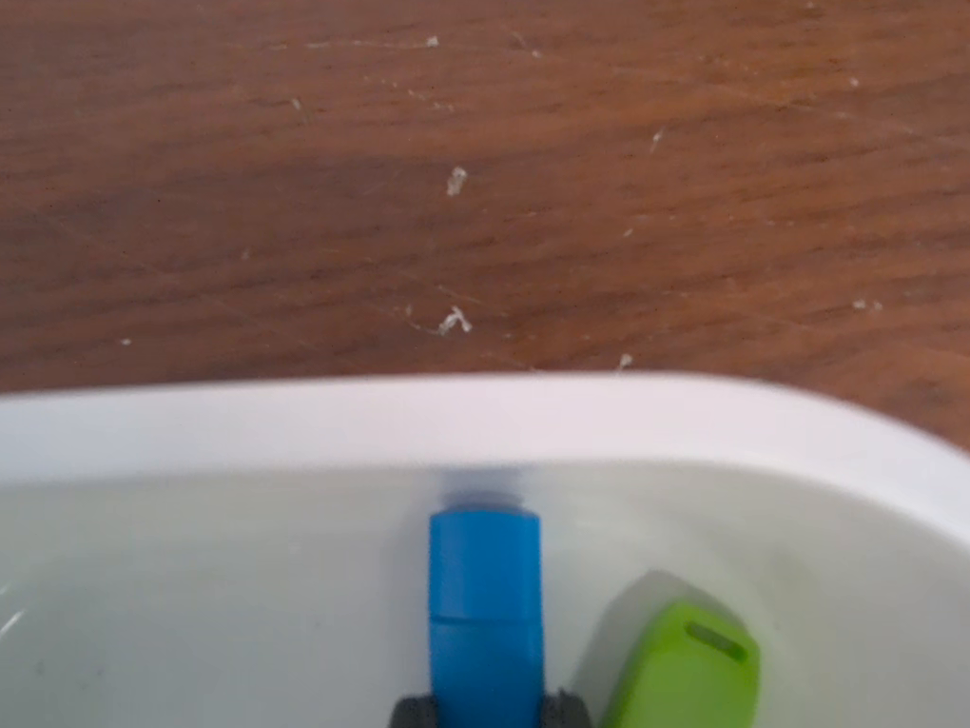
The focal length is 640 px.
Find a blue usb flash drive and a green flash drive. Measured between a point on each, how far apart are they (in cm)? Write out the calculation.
Blue usb flash drive: at (485, 542), depth ≈ 9.3 cm
Green flash drive: at (682, 709), depth ≈ 9.9 cm
Difference across the image ≈ 4.0 cm
Depth difference = 9.9 - 9.3 = 0.6 cm
Total distance = √(difference across the image² + depth difference²) = √(4.0² + 0.6²) = 4.0 cm
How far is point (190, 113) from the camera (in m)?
0.111
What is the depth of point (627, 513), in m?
0.106
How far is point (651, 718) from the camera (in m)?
0.099
